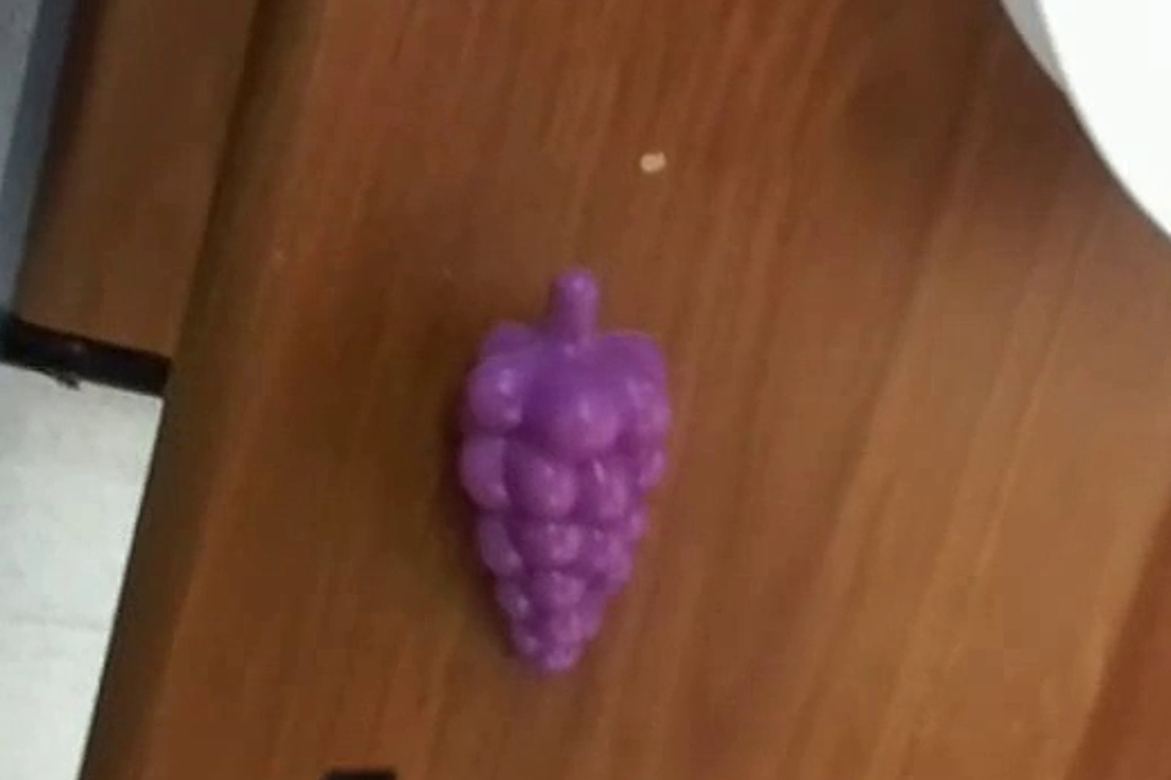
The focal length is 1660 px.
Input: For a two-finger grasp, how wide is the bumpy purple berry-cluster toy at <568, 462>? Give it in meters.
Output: 0.040 meters.
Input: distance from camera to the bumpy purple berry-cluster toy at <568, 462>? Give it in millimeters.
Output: 310 millimeters.
